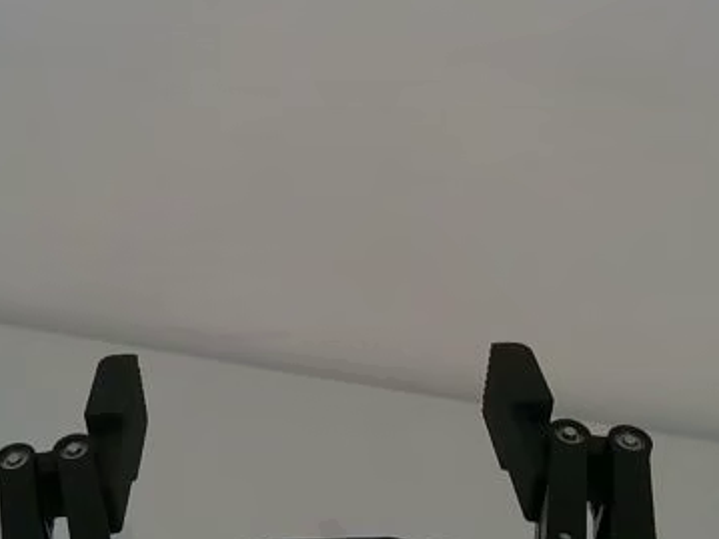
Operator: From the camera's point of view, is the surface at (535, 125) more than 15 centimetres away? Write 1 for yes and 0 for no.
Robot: 1
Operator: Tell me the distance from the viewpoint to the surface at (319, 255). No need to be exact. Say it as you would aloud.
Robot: Thirty-seven centimetres.
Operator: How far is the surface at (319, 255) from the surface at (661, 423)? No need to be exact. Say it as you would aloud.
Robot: Nineteen centimetres.
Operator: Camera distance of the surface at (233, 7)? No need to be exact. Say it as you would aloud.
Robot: Thirty-two centimetres.
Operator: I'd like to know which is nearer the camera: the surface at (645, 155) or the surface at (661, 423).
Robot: The surface at (645, 155).
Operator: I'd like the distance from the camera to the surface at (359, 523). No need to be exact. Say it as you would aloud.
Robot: Thirty centimetres.
